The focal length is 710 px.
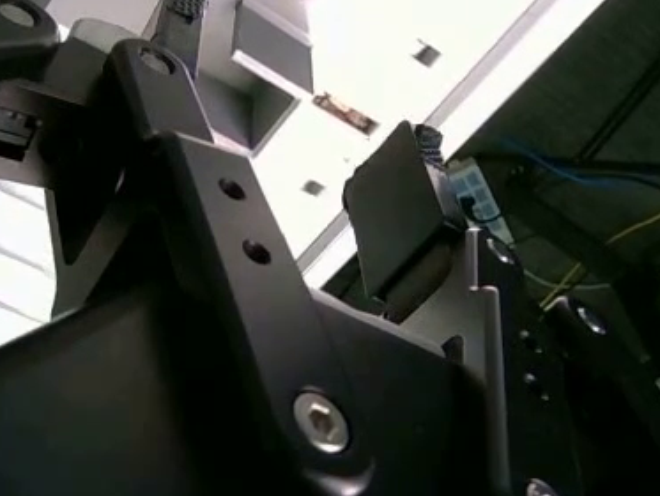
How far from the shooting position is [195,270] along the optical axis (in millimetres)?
80

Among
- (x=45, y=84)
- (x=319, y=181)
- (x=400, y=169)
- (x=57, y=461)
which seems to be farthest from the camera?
(x=319, y=181)

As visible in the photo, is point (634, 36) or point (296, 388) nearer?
point (296, 388)

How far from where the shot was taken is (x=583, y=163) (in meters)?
1.275

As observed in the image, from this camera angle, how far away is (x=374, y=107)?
308 mm

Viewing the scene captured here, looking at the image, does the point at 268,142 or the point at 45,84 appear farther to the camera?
the point at 268,142

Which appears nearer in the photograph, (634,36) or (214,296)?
(214,296)

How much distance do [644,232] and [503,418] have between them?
4.949 ft

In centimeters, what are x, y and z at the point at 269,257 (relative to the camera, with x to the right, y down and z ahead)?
(-0.7, 0.1, 8.6)

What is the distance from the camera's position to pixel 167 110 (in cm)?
10.1

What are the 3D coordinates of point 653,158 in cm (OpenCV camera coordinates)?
(58.2, -16.2, 134.9)

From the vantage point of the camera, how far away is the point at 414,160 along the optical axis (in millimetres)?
155

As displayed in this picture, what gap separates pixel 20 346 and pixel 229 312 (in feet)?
0.071

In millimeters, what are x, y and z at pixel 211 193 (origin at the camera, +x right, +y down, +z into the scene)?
(-15, -7, 87)

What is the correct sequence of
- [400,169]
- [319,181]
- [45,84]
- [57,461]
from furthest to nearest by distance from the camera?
[319,181] > [400,169] > [45,84] > [57,461]

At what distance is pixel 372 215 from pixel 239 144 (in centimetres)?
11.9

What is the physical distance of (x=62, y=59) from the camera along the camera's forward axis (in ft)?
0.358

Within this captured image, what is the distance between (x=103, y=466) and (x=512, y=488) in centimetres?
4.5

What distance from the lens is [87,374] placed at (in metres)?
0.068

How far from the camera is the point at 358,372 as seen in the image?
8.8cm

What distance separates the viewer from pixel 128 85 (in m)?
0.102

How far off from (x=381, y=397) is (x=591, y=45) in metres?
1.226

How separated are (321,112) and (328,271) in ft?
0.302
